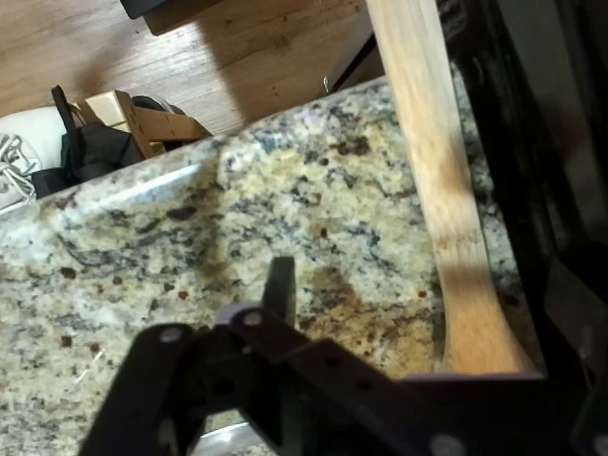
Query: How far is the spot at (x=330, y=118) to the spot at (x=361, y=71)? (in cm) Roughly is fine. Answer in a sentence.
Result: The spot at (x=330, y=118) and the spot at (x=361, y=71) sit about 26 cm from each other.
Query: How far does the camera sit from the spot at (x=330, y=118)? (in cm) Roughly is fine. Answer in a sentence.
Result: The spot at (x=330, y=118) sits 17 cm from the camera.
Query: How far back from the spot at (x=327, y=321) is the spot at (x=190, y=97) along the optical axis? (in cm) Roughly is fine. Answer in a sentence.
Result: The spot at (x=190, y=97) sits deeper in the scene than the spot at (x=327, y=321), by 83 cm.
